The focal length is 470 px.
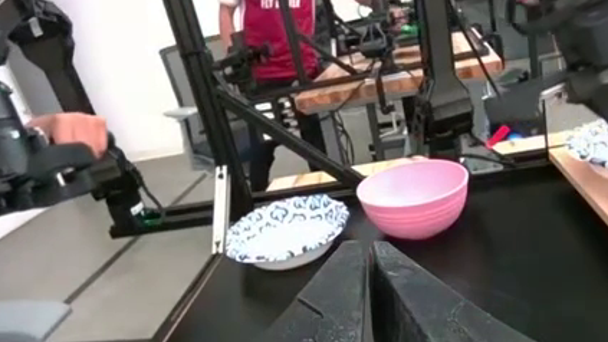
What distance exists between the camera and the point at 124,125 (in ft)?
14.27

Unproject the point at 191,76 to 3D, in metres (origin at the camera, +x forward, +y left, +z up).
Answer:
(0.754, 0.174, 0.147)

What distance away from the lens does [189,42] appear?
74.0 centimetres

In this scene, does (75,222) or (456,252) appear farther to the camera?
(75,222)

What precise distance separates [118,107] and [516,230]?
421.7 cm

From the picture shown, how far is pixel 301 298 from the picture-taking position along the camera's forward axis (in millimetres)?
77

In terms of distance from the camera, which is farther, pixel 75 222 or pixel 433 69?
pixel 75 222

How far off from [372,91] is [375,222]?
1168 millimetres

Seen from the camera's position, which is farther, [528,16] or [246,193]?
[246,193]

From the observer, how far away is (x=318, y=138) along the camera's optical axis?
1.85m

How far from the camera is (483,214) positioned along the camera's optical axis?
2.049 feet

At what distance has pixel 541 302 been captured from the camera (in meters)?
0.44

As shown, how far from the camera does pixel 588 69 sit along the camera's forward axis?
0.36 meters

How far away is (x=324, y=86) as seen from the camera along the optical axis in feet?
6.02

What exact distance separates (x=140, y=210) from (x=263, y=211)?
291 mm

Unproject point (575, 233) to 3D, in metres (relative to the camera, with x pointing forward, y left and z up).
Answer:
(0.530, -0.319, -0.073)

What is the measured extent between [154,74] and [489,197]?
3815 millimetres

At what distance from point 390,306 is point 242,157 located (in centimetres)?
73.8

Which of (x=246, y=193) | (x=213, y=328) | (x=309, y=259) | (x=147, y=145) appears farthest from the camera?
(x=147, y=145)

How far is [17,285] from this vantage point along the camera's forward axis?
2.79 meters

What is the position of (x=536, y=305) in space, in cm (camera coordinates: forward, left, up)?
(44.0, -22.7, -13.1)

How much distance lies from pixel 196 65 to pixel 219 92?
0.05m

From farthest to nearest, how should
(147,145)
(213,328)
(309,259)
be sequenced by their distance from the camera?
(147,145)
(309,259)
(213,328)
